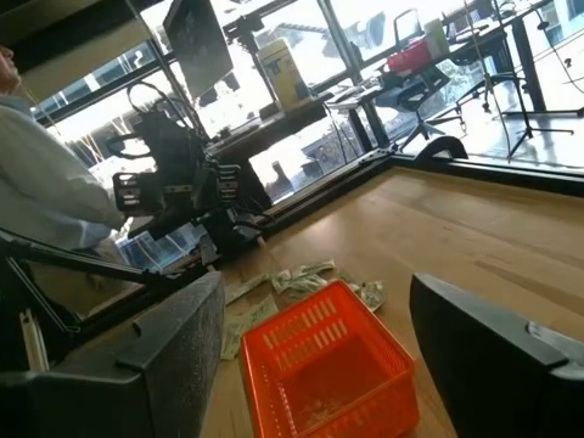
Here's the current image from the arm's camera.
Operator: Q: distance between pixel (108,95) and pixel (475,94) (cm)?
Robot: 287.1
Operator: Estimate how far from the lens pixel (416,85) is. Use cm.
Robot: 275.2
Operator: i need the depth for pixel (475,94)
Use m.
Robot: 3.143
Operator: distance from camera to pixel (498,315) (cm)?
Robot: 7.9
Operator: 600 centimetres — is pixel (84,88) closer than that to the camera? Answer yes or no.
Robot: yes
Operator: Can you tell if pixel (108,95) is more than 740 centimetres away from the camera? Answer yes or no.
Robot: no
